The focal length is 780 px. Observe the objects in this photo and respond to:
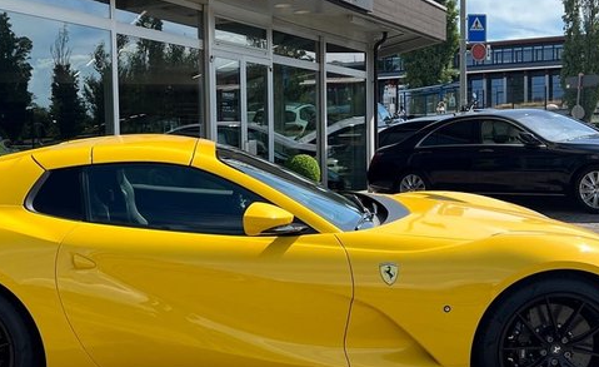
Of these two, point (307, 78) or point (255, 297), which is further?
point (307, 78)

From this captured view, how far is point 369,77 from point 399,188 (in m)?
3.97

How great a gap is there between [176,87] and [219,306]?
6735 mm

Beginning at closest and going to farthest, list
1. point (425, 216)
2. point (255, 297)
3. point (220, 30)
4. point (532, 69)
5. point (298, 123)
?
point (255, 297)
point (425, 216)
point (220, 30)
point (298, 123)
point (532, 69)

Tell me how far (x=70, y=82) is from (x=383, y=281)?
5.51 meters

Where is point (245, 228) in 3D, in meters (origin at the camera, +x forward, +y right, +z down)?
(3.60, -0.25, 0.21)

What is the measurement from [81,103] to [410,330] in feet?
18.7

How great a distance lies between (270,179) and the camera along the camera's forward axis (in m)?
4.09

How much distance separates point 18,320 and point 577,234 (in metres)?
2.77

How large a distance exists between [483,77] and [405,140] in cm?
5675

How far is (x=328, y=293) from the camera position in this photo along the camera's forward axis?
11.9 ft

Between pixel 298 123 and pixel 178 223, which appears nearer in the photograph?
pixel 178 223

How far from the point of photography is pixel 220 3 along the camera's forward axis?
10489 millimetres

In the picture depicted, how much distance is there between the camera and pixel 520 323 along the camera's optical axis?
371 cm

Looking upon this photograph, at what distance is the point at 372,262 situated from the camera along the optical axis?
3.65 metres

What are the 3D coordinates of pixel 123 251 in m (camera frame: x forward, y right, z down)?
(3.63, -0.83, 0.32)

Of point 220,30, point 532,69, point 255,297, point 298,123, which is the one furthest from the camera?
point 532,69

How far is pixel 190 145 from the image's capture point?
415cm

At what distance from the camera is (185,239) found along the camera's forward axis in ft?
12.1

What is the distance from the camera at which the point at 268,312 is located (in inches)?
142

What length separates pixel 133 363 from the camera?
368cm

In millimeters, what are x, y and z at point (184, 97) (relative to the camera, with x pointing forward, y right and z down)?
(10150, -1509, -1127)

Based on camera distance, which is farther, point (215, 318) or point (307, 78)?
point (307, 78)
